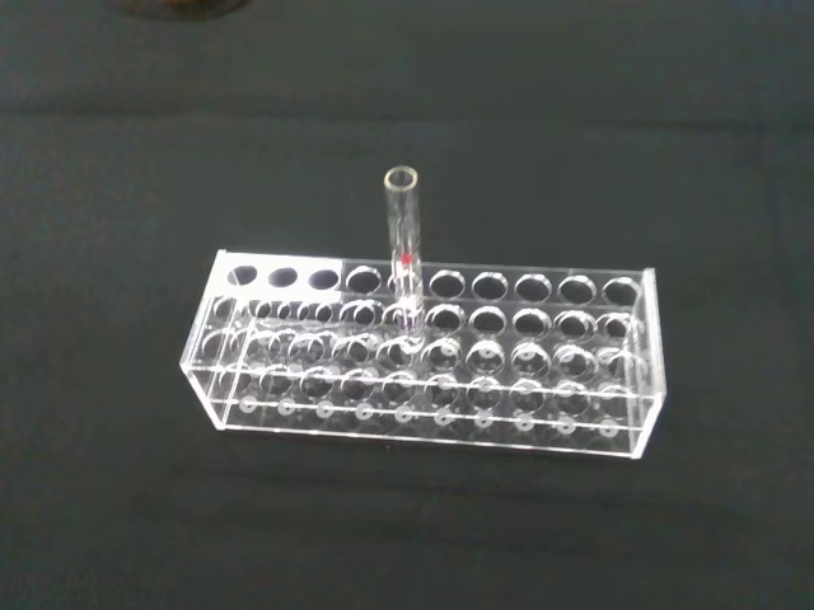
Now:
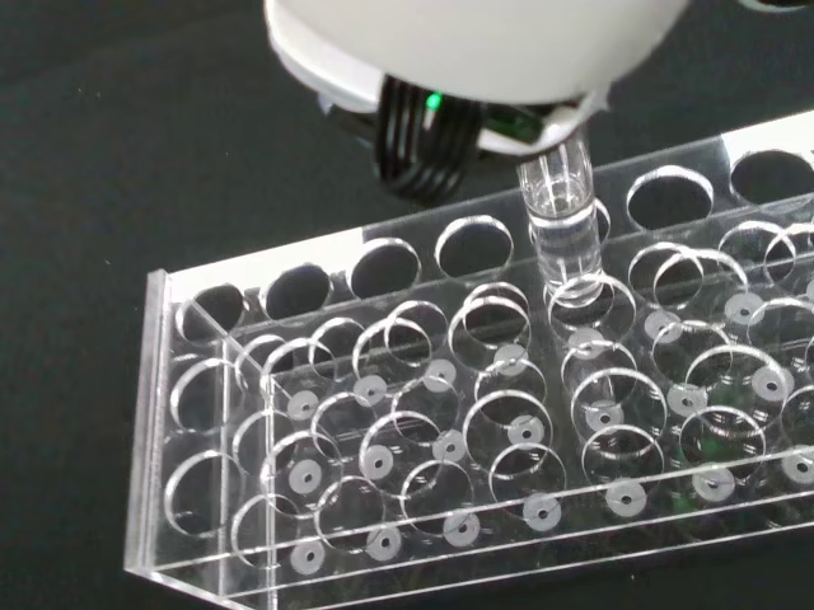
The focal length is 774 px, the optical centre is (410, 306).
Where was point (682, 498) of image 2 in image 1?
[426, 420]
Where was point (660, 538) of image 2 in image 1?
[414, 434]
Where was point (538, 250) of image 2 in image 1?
[390, 289]
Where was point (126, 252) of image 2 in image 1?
[191, 234]
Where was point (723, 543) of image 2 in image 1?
[442, 443]
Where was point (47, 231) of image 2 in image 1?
[148, 209]
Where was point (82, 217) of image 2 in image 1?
[170, 207]
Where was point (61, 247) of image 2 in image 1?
[154, 220]
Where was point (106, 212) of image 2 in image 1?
[185, 208]
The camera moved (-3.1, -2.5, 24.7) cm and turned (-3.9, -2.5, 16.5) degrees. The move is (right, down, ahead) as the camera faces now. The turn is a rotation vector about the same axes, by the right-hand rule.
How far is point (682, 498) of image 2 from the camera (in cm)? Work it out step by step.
Match in image 1: (426, 420)
Lens distortion: small
Corrected for the turn = (426, 420) rotated by (3.9, 2.5, -16.5) degrees = (483, 354)
Disparity in x = 483 - 682 = -199 px
Pixels from centre = 483 - 410 = 73 px
Depth = (focal length * move right - pixels from centre * move ahead) / disparity = (774 * (-3.1) - 73 * 24.7) / (-199) = (-2399.4 - 1803.1) / (-199) = -4202.5 / (-199) = 21.1 cm
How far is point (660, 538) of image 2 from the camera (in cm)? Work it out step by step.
Match in image 1: (414, 434)
Lens distortion: small
Corrected for the turn = (414, 434) rotated by (3.9, 2.5, -16.5) degrees = (476, 370)
Disparity in x = 476 - 660 = -184 px
Pixels from centre = 476 - 410 = 66 px
Depth = (focal length * move right - pixels from centre * move ahead) / disparity = (774 * (-3.1) - 66 * 24.7) / (-184) = (-2399.4 - 1630.2) / (-184) = -4029.6 / (-184) = 21.9 cm
